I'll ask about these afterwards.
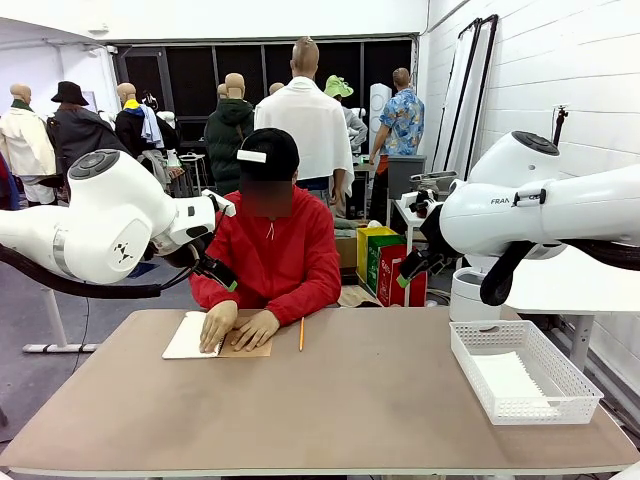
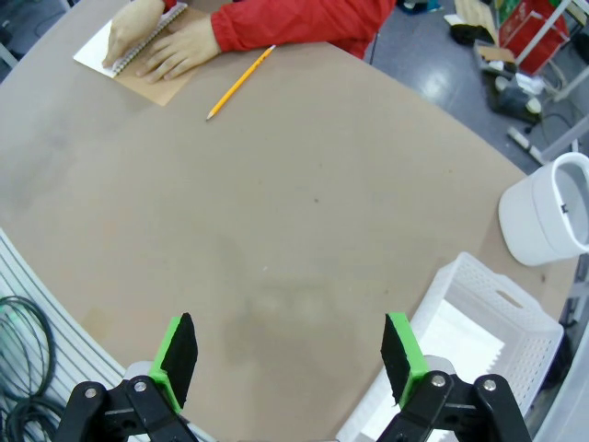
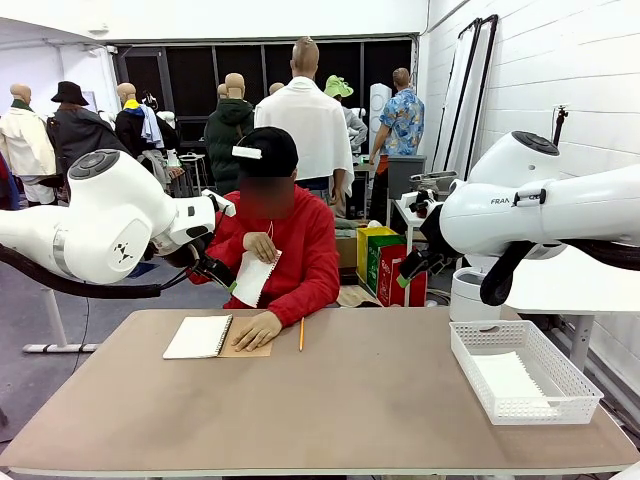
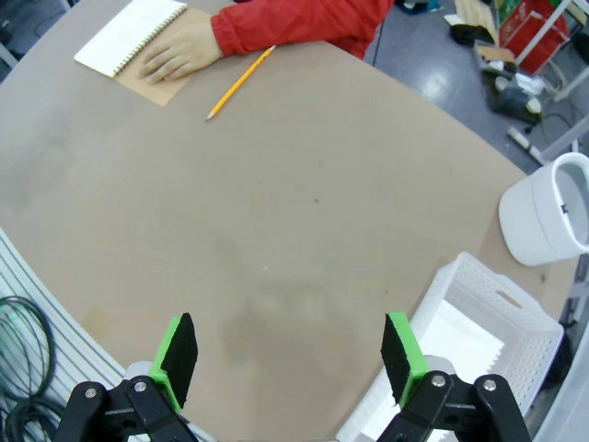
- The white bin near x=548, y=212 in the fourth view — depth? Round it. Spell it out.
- thirty-three centimetres
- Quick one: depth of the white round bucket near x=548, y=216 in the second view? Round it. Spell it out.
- thirty-four centimetres
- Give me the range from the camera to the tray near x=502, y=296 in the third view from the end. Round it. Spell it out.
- thirty-eight centimetres
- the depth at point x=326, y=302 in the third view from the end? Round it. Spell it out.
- forty-two centimetres
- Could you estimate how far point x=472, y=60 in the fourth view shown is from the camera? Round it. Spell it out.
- one hundred sixty centimetres
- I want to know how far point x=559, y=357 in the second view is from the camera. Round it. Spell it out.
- one hundred nineteen centimetres
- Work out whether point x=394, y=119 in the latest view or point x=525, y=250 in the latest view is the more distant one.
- point x=394, y=119 in the latest view
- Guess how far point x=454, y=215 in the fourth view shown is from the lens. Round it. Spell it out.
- forty-five centimetres
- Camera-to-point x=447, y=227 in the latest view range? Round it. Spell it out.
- forty-five centimetres
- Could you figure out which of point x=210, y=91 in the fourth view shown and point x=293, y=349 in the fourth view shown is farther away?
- point x=210, y=91 in the fourth view shown
